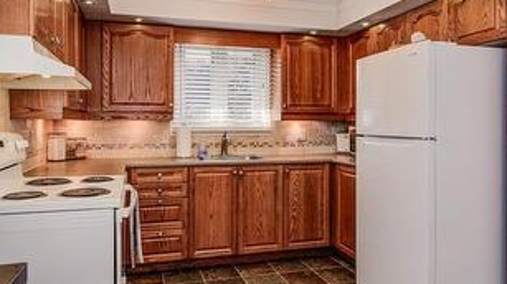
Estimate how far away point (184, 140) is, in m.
3.812
